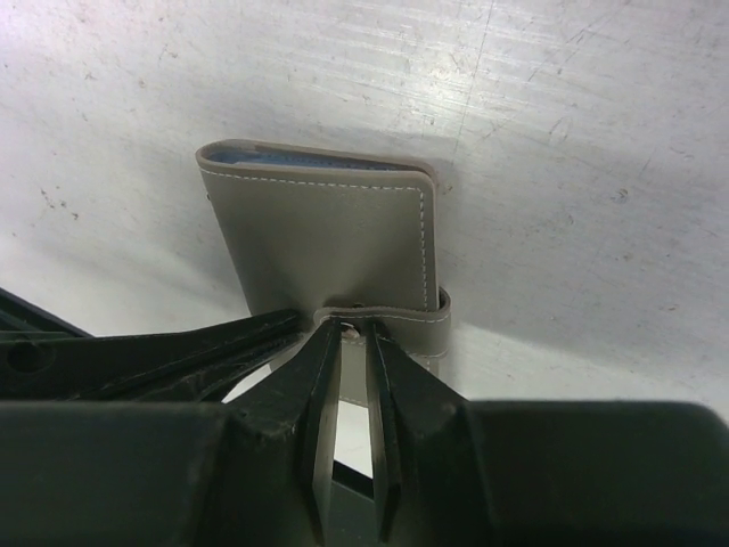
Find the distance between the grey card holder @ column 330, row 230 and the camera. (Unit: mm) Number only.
129

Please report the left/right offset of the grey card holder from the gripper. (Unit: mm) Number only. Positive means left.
6

